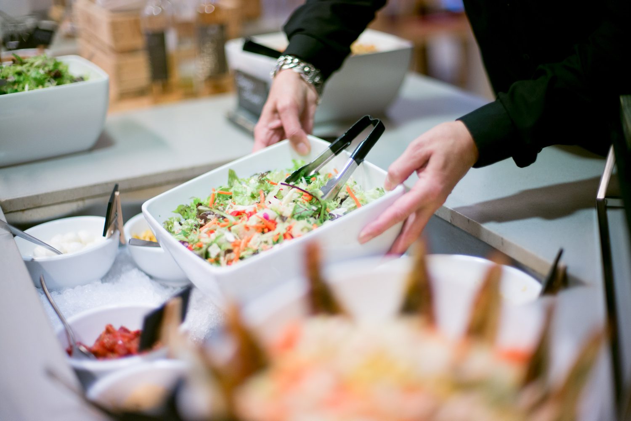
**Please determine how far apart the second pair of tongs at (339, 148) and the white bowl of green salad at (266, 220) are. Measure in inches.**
8.1 in

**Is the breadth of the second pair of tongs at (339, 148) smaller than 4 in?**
yes

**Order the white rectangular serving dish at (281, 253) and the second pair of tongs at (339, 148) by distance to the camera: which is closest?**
the white rectangular serving dish

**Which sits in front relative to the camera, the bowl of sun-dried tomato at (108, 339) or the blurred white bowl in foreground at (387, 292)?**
the blurred white bowl in foreground

